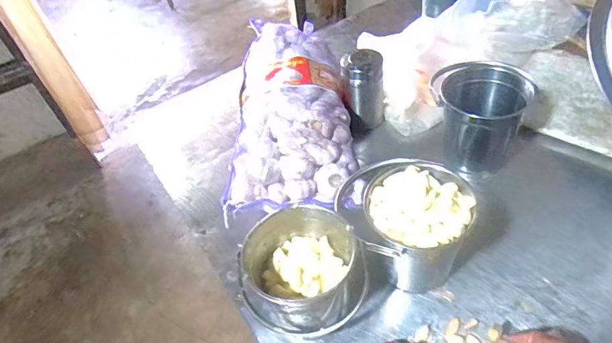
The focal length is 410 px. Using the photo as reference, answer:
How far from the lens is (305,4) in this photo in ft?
6.797

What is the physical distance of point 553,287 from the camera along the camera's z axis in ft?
1.820

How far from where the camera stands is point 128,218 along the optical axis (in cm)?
182.9

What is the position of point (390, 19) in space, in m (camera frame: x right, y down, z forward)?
(0.219, -0.393, 1.065)

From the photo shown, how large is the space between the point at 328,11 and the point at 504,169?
1.609m

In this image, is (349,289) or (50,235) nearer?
(349,289)

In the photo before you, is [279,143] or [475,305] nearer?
[475,305]

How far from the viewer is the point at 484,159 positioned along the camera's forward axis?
688 mm

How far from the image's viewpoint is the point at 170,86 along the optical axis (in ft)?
8.195

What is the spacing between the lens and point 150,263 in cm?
165.0

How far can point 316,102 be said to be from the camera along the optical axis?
701 mm

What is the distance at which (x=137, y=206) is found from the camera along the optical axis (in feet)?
6.087

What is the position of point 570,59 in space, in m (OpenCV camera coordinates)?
(0.531, -0.226, 0.832)

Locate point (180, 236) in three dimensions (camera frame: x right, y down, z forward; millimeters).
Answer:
(-519, 267, 1704)

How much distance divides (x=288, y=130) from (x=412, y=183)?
221 millimetres

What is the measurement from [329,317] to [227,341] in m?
0.974

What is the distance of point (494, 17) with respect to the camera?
0.875m

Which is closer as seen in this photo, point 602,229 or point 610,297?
point 610,297

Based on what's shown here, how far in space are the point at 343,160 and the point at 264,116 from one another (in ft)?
0.504

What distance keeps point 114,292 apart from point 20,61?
938 millimetres

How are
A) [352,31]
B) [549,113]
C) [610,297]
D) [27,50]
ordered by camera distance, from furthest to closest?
1. [27,50]
2. [352,31]
3. [549,113]
4. [610,297]

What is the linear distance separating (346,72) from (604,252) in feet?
1.577

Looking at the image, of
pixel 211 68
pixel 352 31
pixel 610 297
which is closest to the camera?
pixel 610 297
